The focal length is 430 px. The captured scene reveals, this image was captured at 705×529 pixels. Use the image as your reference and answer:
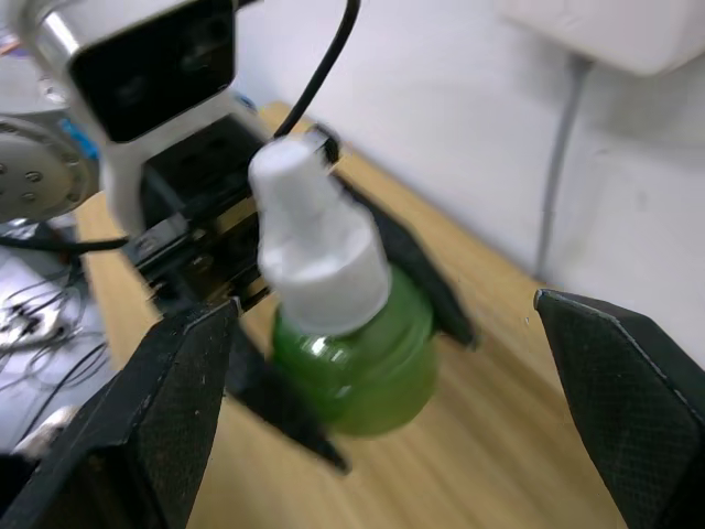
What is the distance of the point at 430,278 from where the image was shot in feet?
0.402

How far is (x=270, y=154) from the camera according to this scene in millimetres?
80

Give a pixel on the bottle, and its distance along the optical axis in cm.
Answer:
(354,354), 10.3 cm

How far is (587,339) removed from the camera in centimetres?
8.0

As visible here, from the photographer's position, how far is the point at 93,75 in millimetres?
102

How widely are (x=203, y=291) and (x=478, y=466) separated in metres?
0.170

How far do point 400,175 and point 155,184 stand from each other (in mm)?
319

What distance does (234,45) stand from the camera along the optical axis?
12.2 centimetres

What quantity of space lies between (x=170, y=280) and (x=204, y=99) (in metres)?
0.056

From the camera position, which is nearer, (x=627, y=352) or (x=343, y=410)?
(x=627, y=352)

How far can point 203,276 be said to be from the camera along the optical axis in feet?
0.444

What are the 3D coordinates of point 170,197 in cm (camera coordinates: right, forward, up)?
(-5.5, 12.8, 1.9)

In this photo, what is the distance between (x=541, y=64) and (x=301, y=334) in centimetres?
20.2

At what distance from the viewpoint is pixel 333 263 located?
89 mm

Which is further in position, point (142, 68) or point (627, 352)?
point (142, 68)

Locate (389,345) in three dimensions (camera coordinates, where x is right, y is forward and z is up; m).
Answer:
(0.008, 0.105, -0.020)

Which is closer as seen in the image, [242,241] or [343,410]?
[343,410]

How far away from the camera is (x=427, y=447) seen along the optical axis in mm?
231
